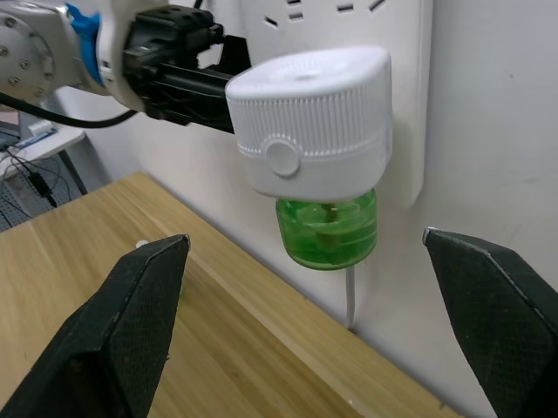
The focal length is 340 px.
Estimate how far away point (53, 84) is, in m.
0.21
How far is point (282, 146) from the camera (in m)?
0.10
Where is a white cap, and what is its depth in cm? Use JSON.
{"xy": [310, 112], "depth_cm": 9.6}
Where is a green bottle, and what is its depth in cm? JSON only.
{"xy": [310, 239], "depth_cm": 14.1}
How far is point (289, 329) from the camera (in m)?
0.34
